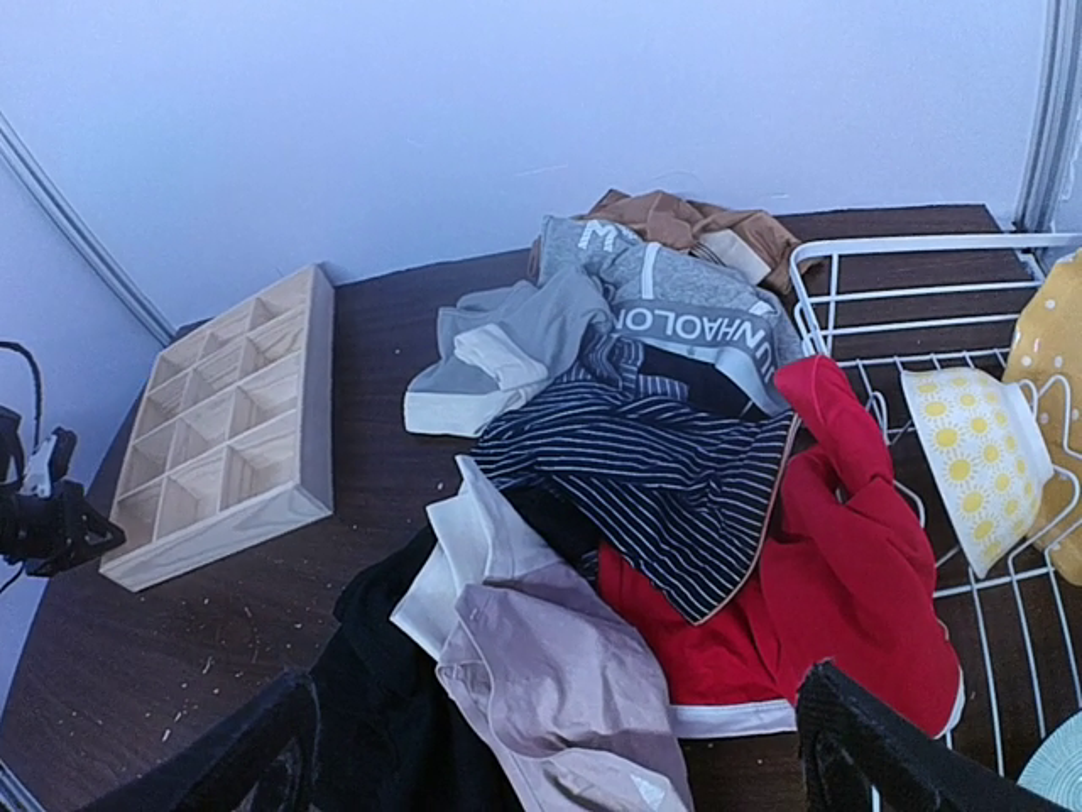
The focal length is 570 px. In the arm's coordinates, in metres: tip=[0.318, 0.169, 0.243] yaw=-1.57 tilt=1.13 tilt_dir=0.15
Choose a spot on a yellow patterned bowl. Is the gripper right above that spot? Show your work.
Yellow patterned bowl: at (983, 440)
Where the gripper would land: (680, 767)
Offset right in the picture ≈ 0.165 m
Offset up in the picture ≈ 0.101 m
Picture right, in the arm's axes = (cos(yaw), sin(yaw)) = (cos(-1.57), sin(-1.57)) = (0.001, -1.000)
Picture up, in the arm's axes = (-sin(yaw), cos(yaw)) = (1.000, 0.001)
Move = offset right × picture right + offset up × picture up = 0.165 × (0.001, -1.000) + 0.101 × (1.000, 0.001) = (0.101, -0.165) m
New position = tip + move = (0.318, 0.169) + (0.101, -0.165) = (0.419, 0.004) m
Distance to move = √(0.101² + (-0.165)²) = 0.193 m
Lined up (within 0.02 m)? 0.193 ≥ 0.02, so no
